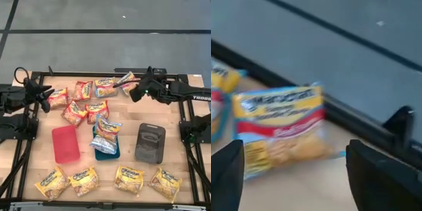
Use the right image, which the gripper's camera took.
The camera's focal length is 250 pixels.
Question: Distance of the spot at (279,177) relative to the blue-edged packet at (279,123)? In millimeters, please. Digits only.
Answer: 71

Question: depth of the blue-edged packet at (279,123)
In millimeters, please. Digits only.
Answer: 303

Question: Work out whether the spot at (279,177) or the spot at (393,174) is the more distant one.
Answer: spot at (279,177)

